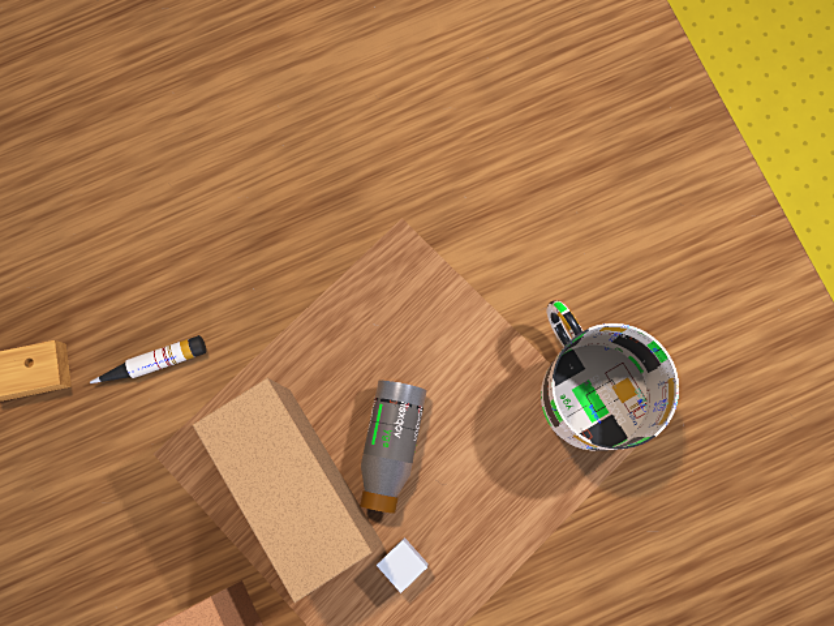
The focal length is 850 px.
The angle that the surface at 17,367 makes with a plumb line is 89 deg.
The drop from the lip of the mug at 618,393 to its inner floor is 9.0 cm.
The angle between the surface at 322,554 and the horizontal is 0 deg.
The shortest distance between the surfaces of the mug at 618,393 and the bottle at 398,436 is 9.7 cm.
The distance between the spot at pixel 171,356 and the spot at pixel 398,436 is 21.2 cm.
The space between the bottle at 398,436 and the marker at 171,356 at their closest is 15.6 cm.
